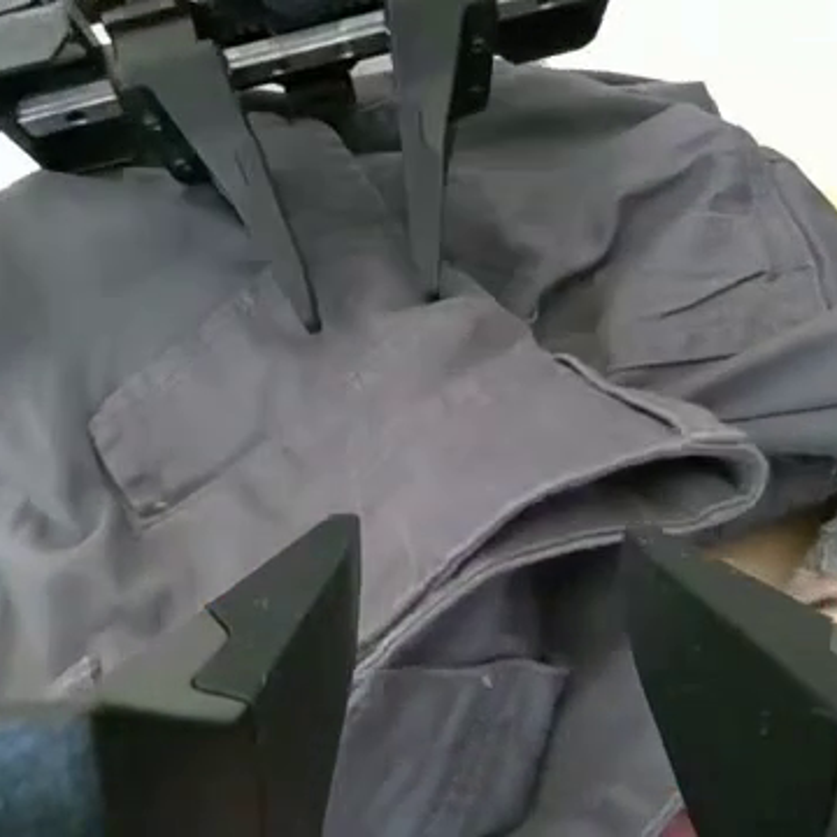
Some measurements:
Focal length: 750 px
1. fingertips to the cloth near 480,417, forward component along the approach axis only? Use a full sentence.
Along the tool axis, the cloth near 480,417 sits beyond the tool tip by 2 inches.
